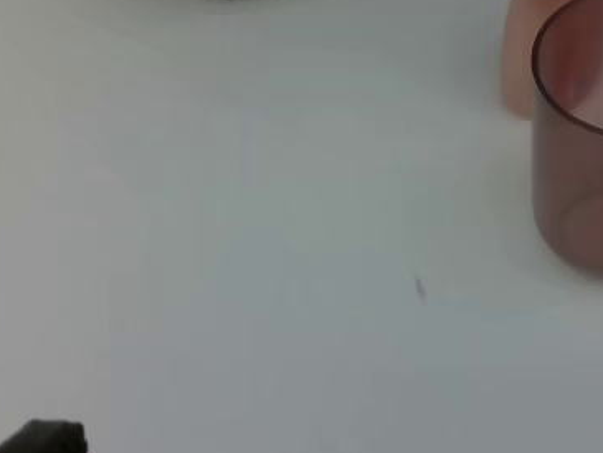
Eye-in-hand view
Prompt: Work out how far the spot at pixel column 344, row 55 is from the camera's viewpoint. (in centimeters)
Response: approx. 47.7 centimeters

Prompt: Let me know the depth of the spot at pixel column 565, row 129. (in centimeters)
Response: approx. 32.9 centimeters

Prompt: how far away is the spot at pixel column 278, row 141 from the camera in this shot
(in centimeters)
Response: approx. 45.2 centimeters

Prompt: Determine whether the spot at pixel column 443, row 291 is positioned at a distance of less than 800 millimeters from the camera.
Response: yes

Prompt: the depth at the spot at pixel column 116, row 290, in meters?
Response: approx. 0.419 meters

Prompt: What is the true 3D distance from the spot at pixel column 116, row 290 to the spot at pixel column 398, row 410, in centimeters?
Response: approx. 12.7 centimeters

